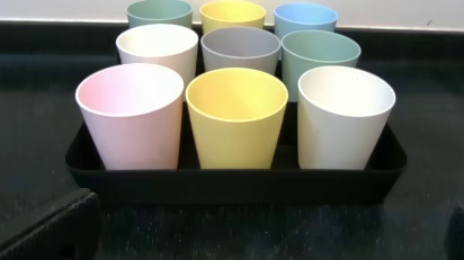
Q: To push the pink cup located at (x=128, y=96) away from the yellow cup located at (x=235, y=96), should I put my hand on the right or left side of the pink cup located at (x=128, y=96), as seen from the camera?
A: right
Q: Coming at the yellow cup located at (x=235, y=96) from the same side as the pink cup located at (x=128, y=96): is that the left or right in the camera image?
A: left
Q: If we cropped this photo down to only its left half, would the white cup located at (x=346, y=100) still be in it?
A: no
